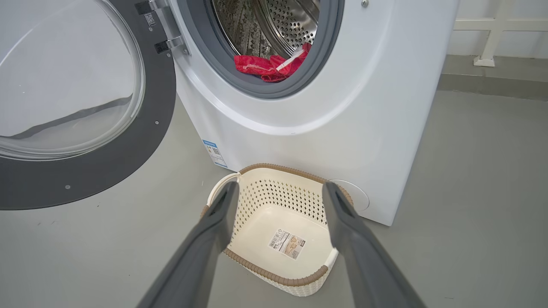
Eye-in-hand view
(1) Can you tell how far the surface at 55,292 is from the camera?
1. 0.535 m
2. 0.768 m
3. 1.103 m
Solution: 1
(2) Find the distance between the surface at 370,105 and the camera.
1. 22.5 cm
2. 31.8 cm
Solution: 2
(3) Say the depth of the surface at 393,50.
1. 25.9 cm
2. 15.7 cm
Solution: 1
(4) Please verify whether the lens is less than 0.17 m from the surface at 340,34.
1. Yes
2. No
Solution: 2
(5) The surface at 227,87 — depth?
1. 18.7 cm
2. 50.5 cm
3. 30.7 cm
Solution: 2
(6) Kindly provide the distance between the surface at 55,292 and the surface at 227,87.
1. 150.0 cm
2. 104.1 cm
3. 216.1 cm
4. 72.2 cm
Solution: 4
